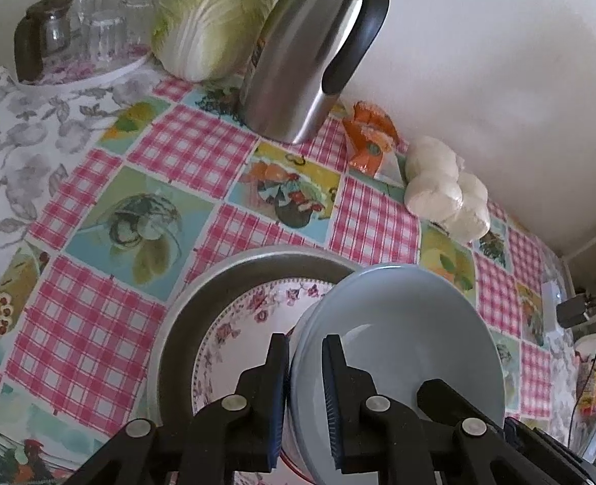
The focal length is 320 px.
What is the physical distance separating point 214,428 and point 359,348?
8.3 centimetres

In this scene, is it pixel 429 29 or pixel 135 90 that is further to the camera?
pixel 429 29

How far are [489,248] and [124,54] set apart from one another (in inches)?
25.94

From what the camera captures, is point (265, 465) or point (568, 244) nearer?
point (265, 465)

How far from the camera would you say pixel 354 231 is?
36.1cm

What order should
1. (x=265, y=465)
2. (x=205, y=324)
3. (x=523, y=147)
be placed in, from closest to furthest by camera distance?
(x=265, y=465) → (x=205, y=324) → (x=523, y=147)

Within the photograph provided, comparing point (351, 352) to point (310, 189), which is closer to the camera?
point (351, 352)

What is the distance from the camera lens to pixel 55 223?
0.23 meters

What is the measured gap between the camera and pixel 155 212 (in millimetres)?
280

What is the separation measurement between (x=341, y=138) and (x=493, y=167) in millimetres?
344

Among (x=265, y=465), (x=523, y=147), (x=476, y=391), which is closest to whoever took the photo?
(x=265, y=465)

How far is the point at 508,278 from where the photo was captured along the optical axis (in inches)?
17.80

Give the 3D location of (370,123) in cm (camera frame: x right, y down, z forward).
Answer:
(10.7, -17.9, 43.9)

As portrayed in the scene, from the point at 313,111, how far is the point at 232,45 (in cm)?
13.7

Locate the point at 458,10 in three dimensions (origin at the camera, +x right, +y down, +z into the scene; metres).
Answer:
(0.243, -0.362, 0.338)

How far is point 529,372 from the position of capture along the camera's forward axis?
0.37 meters

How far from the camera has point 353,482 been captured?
97 mm

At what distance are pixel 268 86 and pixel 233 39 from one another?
0.271 ft

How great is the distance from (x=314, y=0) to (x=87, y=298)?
13.86 inches

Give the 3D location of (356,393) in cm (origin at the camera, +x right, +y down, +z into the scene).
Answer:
(1.7, 4.3, 8.1)

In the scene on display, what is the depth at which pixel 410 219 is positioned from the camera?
41.0 centimetres

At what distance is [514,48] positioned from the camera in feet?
1.15

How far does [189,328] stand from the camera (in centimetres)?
19.0
